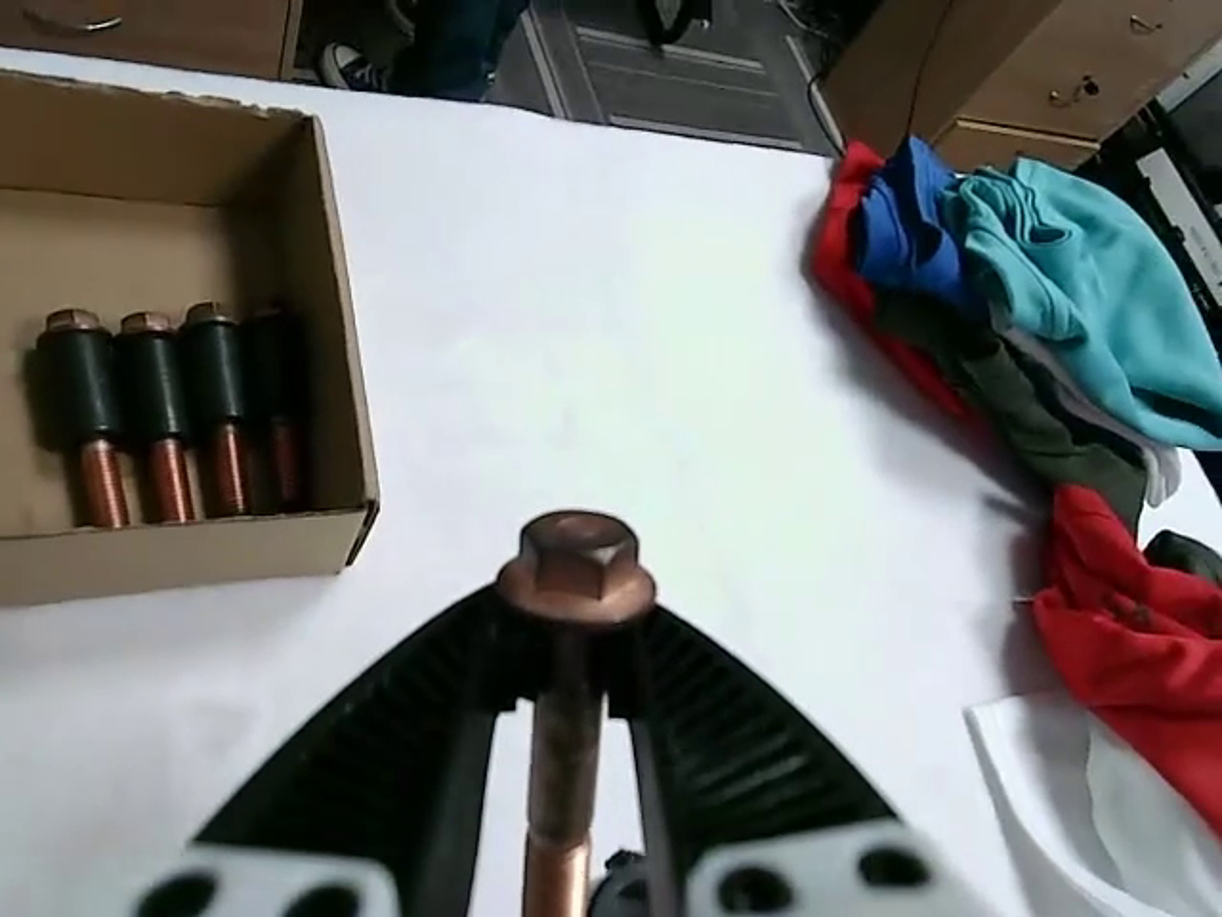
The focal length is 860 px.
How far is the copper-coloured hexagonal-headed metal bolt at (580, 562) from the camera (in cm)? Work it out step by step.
Physical size ≈ 1.6 cm
Edges: (570, 621), (589, 512)
Size in pixels = sqrt((589 - 570)^2 + (621 - 512)^2) = 111 px
Depth = focal length * physical size / size in pixels = 860 * 1.6 / 111 = 12.4 cm
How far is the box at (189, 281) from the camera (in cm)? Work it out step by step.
Physical size ≈ 16.4 cm
Edges: (189, 98), (189, 583)
Size in pixels = 583 - 98 = 485 px
Depth = focal length * physical size / size in pixels = 860 * 16.4 / 485 = 29.1 cm
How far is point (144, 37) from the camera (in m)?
1.070
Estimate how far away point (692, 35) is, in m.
1.771
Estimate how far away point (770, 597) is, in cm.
36.4
